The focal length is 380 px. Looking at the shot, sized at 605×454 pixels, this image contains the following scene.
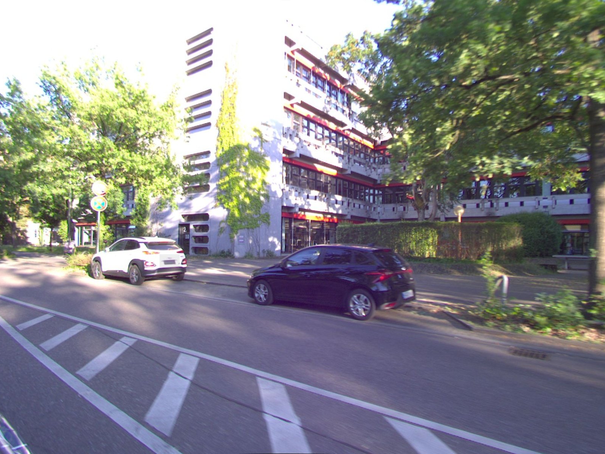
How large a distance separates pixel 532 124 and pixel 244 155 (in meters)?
18.7

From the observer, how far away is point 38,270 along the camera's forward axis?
1729cm

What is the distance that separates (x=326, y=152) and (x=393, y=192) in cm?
1183

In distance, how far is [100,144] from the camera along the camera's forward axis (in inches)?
565

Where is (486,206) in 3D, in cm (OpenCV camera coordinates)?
(1735, -187, 3643)

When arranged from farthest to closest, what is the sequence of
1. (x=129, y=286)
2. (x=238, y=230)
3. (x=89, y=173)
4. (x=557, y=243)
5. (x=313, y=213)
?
(x=313, y=213)
(x=557, y=243)
(x=238, y=230)
(x=89, y=173)
(x=129, y=286)

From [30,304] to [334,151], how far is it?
1131 inches

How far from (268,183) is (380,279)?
2003 centimetres

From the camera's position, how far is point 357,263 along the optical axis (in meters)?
7.40

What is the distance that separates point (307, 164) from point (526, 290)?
2238 cm

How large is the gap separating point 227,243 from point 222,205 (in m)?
2.45

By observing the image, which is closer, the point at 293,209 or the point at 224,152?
the point at 224,152

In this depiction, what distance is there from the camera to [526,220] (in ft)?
86.2

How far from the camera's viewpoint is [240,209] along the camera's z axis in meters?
24.1

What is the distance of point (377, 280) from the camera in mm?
7169

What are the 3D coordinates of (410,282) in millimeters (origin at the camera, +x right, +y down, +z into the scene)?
(2157, 1085, 7693)

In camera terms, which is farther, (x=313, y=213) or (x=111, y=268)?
(x=313, y=213)

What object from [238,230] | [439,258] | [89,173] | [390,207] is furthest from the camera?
[390,207]

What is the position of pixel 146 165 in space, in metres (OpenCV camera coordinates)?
(-6.34, -2.42, 15.06)

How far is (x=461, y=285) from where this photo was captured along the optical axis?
41.9 ft

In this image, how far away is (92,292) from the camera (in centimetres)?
1034

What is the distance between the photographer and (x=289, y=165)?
3052cm

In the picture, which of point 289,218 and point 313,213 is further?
point 313,213
